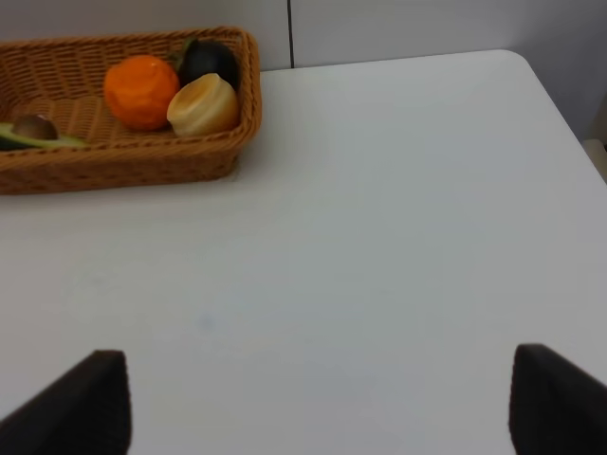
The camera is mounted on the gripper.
Find: distance between gripper tips and the tan basket @ x=122, y=163.
=> Distance from the fingertips to the tan basket @ x=122, y=163: 41.8 centimeters.
